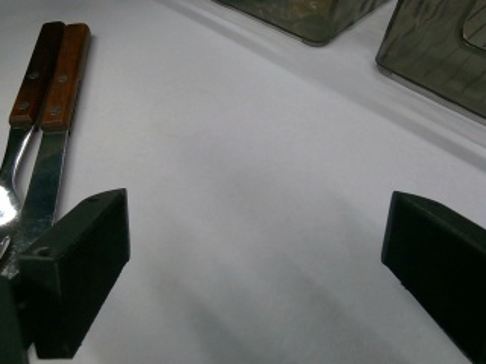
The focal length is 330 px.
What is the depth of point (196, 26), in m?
0.23
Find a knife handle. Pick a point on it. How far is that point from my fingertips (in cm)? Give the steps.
Where the fingertips would meet: pixel (249, 201), depth ≈ 11.2 cm
Knife handle: pixel (76, 38), depth ≈ 21.2 cm
Forward = object depth − fingertip depth = 21.2 − 11.2 = 10.0 cm
Right of the fingertips ≈ -10.3 cm
Down from the fingertips ≈ -10.0 cm
Distance = √(forward² + right² + down²) = √(10.0² + (-10.3)² + (-10.0)²) = 17.5 cm
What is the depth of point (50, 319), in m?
0.06
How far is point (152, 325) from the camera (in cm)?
11.7
